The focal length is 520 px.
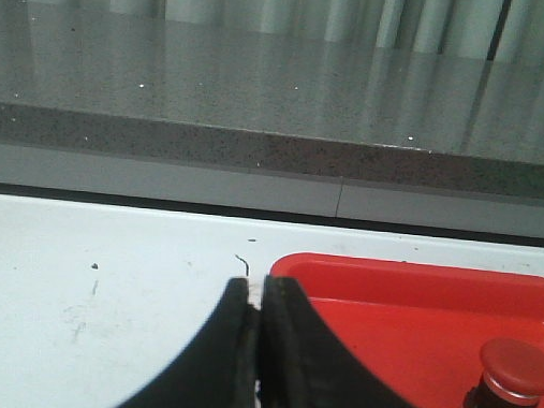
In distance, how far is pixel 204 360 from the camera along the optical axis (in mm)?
84

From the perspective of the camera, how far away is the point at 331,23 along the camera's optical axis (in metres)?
1.124

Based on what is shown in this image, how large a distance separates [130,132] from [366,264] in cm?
25.9

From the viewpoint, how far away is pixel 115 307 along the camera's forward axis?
0.398m

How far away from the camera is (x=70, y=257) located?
45.1 centimetres

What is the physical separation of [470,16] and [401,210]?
754mm

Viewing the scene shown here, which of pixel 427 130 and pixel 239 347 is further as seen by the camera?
pixel 427 130

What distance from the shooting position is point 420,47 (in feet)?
3.823

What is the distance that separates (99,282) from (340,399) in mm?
382

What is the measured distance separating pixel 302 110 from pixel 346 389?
55.1cm

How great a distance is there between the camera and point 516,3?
1.119 metres

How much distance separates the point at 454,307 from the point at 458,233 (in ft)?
0.519

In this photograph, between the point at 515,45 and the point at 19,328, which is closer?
the point at 19,328

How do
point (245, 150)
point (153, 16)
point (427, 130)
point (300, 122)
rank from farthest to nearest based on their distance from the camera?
point (153, 16), point (427, 130), point (300, 122), point (245, 150)

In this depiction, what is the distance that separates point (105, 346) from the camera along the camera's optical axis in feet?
1.180

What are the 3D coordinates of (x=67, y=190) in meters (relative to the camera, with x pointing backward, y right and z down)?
(-0.554, -0.216, -0.014)

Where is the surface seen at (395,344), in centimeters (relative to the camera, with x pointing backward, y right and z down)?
(-39.8, 9.2, 10.5)

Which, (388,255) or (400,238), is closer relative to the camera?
(388,255)

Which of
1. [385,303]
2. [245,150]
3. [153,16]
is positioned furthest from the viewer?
[153,16]

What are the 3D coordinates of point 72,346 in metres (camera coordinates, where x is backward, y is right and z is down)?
(-0.355, -0.134, 0.095)

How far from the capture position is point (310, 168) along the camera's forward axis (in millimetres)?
534

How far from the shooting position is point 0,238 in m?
0.462

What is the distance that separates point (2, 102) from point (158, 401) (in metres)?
0.503
